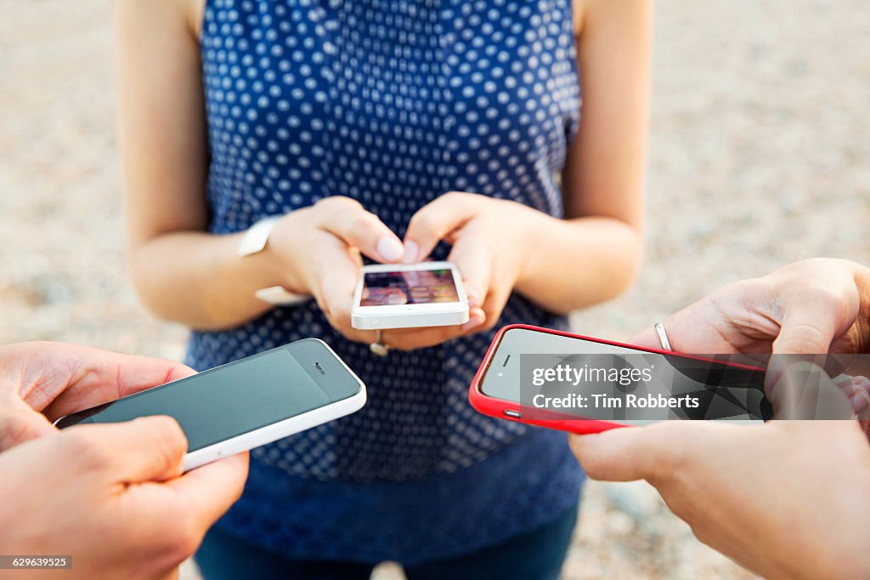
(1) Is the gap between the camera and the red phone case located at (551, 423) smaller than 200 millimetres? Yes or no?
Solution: no
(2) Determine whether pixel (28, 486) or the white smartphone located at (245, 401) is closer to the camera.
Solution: Pixel (28, 486) is nearer the lens.
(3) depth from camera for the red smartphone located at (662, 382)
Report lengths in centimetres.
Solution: Its depth is about 43 centimetres.
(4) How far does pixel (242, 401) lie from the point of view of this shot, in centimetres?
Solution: Approximately 43 centimetres.
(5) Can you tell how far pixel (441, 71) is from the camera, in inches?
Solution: Close to 18 inches.
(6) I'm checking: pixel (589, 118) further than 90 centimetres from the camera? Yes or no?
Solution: no
